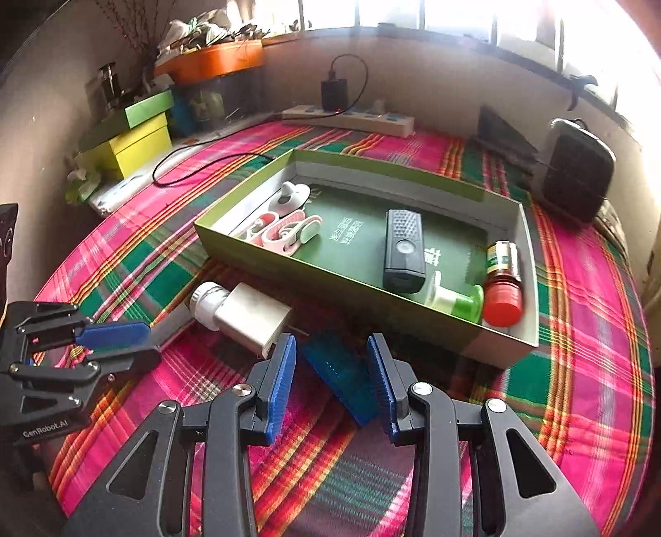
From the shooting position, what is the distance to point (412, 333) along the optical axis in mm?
142

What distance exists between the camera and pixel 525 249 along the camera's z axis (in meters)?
0.15

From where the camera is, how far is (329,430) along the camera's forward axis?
0.380 feet

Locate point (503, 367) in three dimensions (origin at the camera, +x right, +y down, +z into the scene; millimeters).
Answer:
(110, 56, 125)

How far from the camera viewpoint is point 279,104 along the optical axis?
21.37 inches

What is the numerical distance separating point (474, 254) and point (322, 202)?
5.83 inches

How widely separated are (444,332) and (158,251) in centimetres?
25.4

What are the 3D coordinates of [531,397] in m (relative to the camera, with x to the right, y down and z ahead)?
(0.131, 0.077, 0.111)

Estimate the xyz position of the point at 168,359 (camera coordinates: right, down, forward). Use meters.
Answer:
(-0.108, 0.055, 0.141)

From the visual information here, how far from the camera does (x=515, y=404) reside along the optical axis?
11.1 centimetres

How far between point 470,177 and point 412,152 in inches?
3.82

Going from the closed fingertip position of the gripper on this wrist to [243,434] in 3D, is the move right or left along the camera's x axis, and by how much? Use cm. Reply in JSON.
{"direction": "left", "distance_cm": 2.8}

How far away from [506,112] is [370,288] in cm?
47.7

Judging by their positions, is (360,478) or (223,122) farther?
(223,122)

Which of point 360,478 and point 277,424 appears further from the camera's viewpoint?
point 360,478

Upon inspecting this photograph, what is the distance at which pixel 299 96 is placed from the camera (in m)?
0.51

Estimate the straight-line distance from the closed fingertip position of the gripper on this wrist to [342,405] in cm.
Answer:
3.3

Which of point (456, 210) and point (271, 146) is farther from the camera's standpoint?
point (271, 146)

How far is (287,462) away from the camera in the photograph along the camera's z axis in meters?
0.10

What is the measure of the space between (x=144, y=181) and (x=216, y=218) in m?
0.30

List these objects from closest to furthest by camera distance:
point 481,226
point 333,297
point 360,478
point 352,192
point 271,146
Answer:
point 360,478 < point 333,297 < point 481,226 < point 352,192 < point 271,146

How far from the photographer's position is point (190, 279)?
0.19m

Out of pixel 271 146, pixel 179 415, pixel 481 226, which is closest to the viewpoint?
pixel 179 415

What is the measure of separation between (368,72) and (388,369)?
1.831 ft

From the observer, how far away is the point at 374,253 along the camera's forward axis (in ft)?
0.63

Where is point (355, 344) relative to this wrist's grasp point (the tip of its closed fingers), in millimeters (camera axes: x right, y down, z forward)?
(15, 3, 18)

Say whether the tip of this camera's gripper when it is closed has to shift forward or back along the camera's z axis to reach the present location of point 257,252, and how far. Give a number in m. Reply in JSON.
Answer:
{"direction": "forward", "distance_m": 0.026}
